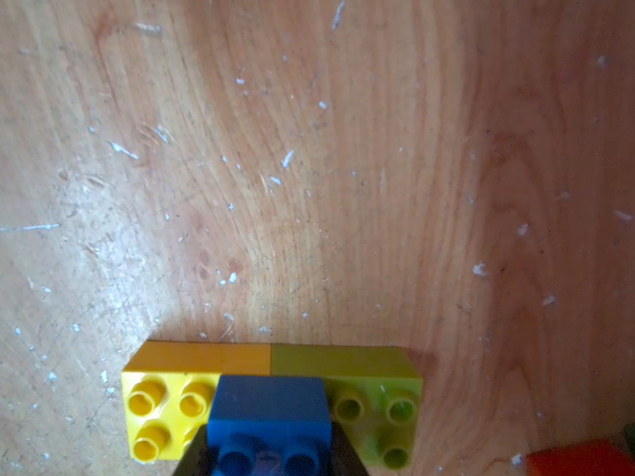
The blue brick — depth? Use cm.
8.2 cm
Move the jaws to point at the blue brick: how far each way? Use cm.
0.1 cm left / 2.2 cm up
